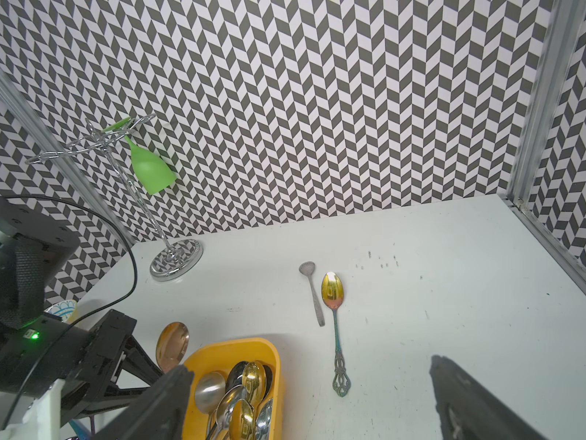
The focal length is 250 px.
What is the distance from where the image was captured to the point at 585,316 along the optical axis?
0.34 metres

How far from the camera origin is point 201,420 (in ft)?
1.14

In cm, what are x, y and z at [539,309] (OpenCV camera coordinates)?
(37.7, 12.7, 36.3)

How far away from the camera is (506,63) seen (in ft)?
1.54

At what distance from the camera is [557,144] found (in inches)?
18.57

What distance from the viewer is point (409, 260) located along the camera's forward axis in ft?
1.63

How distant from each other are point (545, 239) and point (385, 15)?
1.697 feet

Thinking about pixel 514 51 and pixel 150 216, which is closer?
pixel 514 51

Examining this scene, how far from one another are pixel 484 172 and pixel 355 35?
41.2cm

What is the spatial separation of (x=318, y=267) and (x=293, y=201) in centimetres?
22.1

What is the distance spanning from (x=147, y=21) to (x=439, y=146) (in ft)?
2.19

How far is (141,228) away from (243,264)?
0.46 meters

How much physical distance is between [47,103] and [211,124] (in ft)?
1.43

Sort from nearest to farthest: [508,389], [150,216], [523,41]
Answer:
[508,389]
[523,41]
[150,216]

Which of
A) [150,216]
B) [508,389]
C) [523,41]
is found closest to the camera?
[508,389]

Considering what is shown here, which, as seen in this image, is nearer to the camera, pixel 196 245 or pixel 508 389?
pixel 508 389

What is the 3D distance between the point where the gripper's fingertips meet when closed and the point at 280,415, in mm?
287

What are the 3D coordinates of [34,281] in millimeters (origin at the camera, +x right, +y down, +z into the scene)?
(-209, 46, 200)

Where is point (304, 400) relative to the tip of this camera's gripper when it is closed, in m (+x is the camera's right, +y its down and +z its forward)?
(0.014, 0.185, 0.246)

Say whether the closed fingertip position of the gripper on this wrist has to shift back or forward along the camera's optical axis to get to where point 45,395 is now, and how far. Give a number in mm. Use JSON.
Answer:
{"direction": "forward", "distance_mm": 115}

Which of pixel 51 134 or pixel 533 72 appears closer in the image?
pixel 533 72

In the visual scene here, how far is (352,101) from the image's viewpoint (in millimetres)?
543

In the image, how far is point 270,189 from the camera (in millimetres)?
687

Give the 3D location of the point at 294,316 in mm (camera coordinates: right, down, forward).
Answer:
(4, 169, 451)

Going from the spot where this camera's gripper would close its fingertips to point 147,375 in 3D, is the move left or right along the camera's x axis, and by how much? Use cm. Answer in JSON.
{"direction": "left", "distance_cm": 17.6}

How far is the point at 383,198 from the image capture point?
65.0 cm

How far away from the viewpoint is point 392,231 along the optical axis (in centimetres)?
57.8
